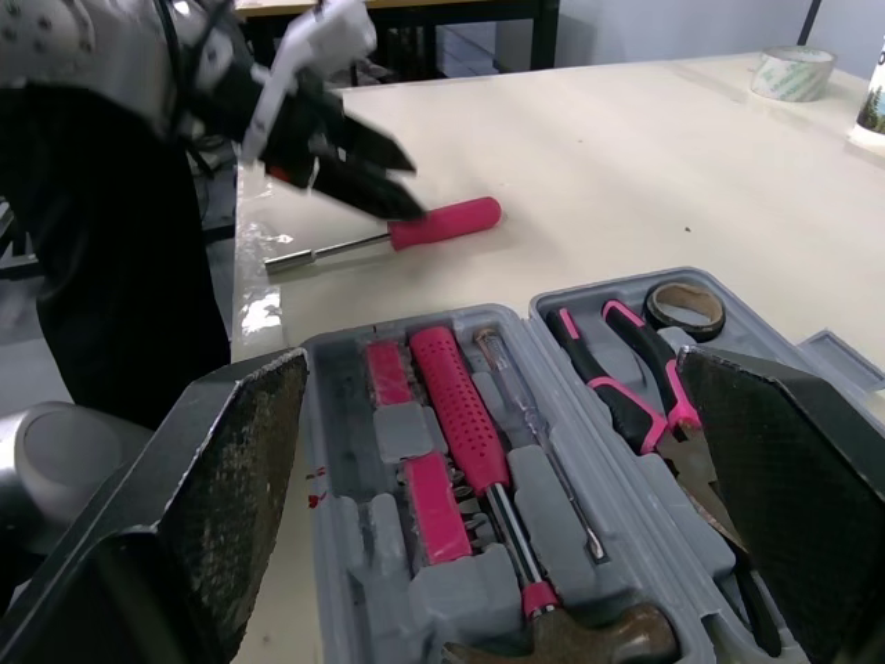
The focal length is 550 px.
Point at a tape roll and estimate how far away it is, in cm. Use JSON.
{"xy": [794, 72], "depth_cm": 63.1}
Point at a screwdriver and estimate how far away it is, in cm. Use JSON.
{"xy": [474, 215], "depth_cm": 39.3}
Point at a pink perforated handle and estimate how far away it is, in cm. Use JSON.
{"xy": [468, 429], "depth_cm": 23.8}
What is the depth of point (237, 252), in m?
0.381
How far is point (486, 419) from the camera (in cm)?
24.3
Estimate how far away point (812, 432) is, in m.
0.066
